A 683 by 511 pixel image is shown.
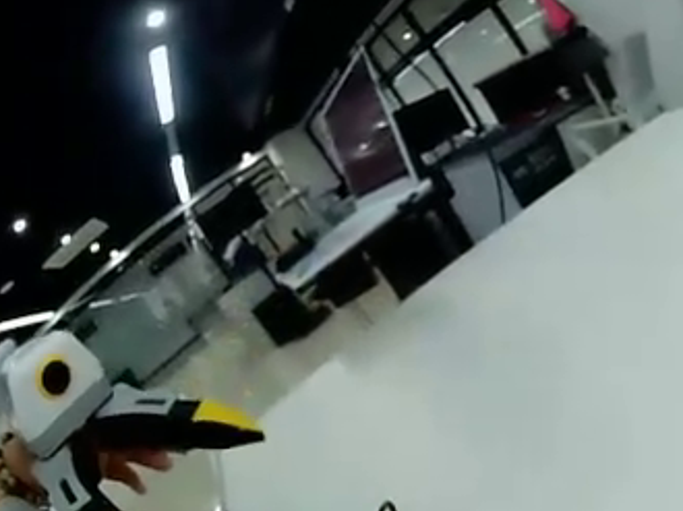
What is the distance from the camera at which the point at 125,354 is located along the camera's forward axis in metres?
4.778

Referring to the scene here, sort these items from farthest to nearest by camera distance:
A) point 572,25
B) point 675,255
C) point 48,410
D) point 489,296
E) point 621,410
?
point 572,25
point 489,296
point 675,255
point 48,410
point 621,410

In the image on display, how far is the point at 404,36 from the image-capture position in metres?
4.037

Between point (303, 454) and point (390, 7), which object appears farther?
point (390, 7)

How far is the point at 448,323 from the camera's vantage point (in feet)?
1.468

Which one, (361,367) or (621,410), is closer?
(621,410)

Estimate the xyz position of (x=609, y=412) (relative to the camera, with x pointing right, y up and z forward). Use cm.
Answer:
(15.2, -8.4, 20.3)

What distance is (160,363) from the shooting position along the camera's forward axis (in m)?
4.842

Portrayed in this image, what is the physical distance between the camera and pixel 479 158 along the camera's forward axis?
2.019 meters

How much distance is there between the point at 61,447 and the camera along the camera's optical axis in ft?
0.750

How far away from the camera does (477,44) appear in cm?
343.1

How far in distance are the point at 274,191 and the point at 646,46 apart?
433.7 centimetres

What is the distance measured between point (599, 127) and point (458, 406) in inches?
65.28

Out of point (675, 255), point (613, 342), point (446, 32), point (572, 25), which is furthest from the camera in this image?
point (446, 32)

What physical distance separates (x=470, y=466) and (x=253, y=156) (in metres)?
5.406

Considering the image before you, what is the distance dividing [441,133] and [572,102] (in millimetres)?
872

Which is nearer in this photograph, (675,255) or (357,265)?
(675,255)

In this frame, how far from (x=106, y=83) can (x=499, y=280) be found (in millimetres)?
3171

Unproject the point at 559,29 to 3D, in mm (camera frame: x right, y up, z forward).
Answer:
(1080, 1286, 1926)

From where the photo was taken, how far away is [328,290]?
12.638 ft

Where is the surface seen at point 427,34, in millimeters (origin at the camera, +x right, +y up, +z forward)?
(730, 2183, 3803)

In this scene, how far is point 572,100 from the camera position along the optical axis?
2097mm

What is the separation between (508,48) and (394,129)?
3258mm
